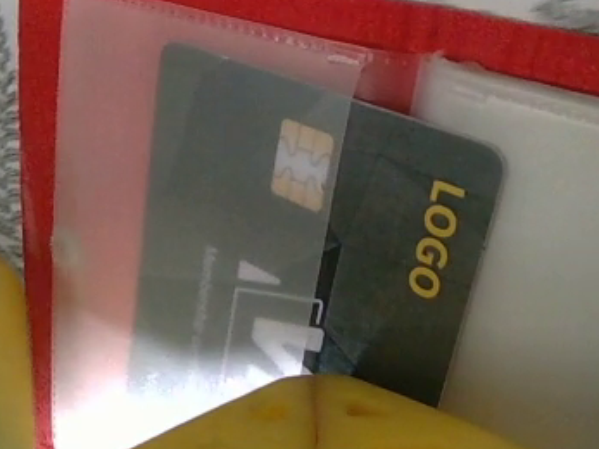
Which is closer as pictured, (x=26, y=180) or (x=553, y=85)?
(x=553, y=85)

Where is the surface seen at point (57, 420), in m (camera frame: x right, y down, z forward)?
(-0.051, 0.041, 0.146)

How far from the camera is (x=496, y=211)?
0.08 metres

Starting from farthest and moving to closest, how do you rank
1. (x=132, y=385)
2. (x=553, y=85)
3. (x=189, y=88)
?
1. (x=132, y=385)
2. (x=189, y=88)
3. (x=553, y=85)

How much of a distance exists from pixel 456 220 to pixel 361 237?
0.56 inches

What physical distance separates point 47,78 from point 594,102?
0.09 m

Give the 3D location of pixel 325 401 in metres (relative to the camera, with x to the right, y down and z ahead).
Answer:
(0.003, 0.021, 0.084)

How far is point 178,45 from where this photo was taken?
102 mm

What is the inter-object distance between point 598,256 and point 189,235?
6.2 cm

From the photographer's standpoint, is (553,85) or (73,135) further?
(73,135)

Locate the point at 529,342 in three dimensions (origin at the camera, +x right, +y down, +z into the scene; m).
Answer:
(0.029, 0.015, 0.087)

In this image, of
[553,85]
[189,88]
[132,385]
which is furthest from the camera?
[132,385]

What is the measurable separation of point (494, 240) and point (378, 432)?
0.090 ft

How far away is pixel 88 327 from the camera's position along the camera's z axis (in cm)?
13.2

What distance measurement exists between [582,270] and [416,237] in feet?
0.07

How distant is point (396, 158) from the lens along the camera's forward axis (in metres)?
0.09

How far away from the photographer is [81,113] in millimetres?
118

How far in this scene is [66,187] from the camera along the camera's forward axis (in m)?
0.12

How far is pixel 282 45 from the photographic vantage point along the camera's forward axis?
9.3 centimetres

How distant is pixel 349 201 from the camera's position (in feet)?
0.31

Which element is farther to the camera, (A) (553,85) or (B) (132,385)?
(B) (132,385)

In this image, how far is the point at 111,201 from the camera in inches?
4.71
